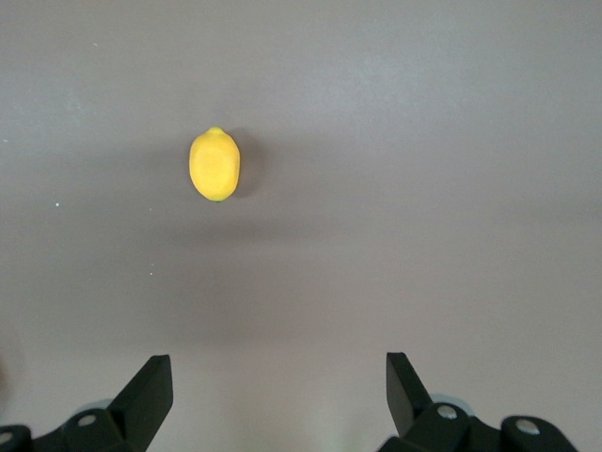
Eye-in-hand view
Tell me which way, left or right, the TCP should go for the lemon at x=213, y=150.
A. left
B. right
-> A.
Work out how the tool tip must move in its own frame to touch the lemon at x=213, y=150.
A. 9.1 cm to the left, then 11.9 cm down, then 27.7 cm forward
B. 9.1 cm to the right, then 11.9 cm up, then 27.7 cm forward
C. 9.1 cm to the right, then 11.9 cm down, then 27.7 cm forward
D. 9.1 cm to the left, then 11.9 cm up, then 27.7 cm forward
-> D.
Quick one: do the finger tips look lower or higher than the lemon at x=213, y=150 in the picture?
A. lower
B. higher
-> A.
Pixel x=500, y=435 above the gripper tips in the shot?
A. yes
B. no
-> B.
